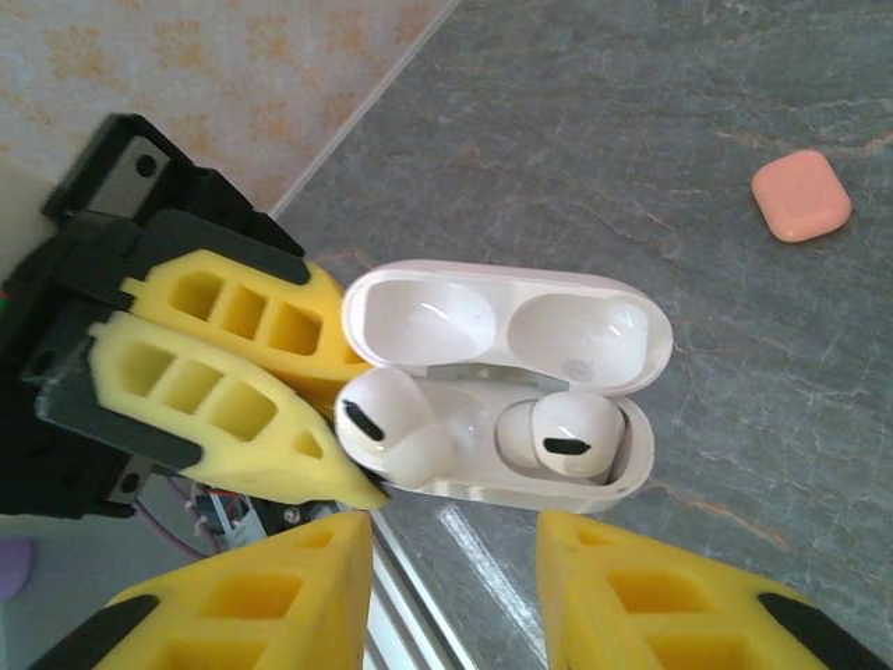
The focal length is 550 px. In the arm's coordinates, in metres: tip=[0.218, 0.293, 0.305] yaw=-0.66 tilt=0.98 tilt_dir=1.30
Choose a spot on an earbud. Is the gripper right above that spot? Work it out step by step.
Earbud: at (568, 432)
Going straight down, the gripper lands at: (692, 563)
Error right in the image ≈ 0.019 m (measured in the arm's xy plane; from this camera angle, the point appears left of the landing spot)
Error up in the image ≈ 0.018 m
Image right, in the arm's axes = (cos(yaw), sin(yaw)) = (cos(-0.66), sin(-0.66)) = (0.790, -0.613)
Image up, in the arm's axes = (-sin(yaw), cos(yaw)) = (0.613, 0.790)
Move = error right × image right + error up × image up = 0.019 × (0.790, -0.613) + 0.018 × (0.613, 0.790) = (0.026, 0.003) m
Goal = tip + move = (0.218, 0.293) + (0.026, 0.003) = (0.244, 0.296) m
Distance to move = √(0.026² + 0.003²) = 0.026 m
Lined up (within 0.02 m)? 0.026 ≥ 0.02, so no
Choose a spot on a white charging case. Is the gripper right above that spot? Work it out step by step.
White charging case: at (491, 338)
Going straight down, the gripper lands at: (692, 563)
Error right in the image ≈ 0.010 m (measured in the arm's xy plane; from this camera angle, the point appears left of the landing spot)
Error up in the image ≈ 0.034 m
Image right, in the arm's axes = (cos(yaw), sin(yaw)) = (cos(-0.66), sin(-0.66)) = (0.790, -0.613)
Image up, in the arm's axes = (-sin(yaw), cos(yaw)) = (0.613, 0.790)
Move = error right × image right + error up × image up = 0.010 × (0.790, -0.613) + 0.034 × (0.613, 0.790) = (0.029, 0.021) m
Goal = tip + move = (0.218, 0.293) + (0.029, 0.021) = (0.247, 0.314) m
Distance to move = √(0.029² + 0.021²) = 0.036 m
Lined up (within 0.02 m)? 0.036 ≥ 0.02, so no
